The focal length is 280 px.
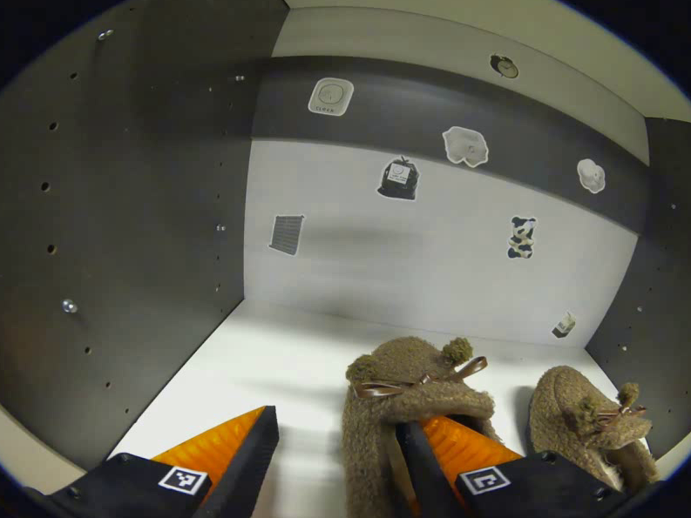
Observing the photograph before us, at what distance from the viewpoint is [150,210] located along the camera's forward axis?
14.0cm

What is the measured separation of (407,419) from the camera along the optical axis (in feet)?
0.353

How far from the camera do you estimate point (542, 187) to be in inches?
9.32

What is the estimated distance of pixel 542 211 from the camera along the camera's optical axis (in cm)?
24.5

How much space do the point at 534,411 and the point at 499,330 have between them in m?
0.161

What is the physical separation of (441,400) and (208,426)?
0.157m

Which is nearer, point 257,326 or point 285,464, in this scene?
point 285,464

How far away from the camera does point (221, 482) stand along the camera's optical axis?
0.182ft

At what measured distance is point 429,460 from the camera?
0.075 metres

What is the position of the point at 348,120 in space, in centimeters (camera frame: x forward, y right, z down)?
(24.4, 0.4, -15.5)

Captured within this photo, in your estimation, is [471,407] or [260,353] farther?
[260,353]

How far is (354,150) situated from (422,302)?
196mm

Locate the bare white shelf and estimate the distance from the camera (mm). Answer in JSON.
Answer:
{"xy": [269, 366], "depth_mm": 218}

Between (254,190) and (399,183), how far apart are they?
0.150 metres

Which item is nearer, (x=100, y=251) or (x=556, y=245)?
(x=100, y=251)

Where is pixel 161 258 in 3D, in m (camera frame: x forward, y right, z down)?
(0.160, -0.124, -0.003)

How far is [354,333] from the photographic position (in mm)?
287

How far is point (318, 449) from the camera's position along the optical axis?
0.473ft
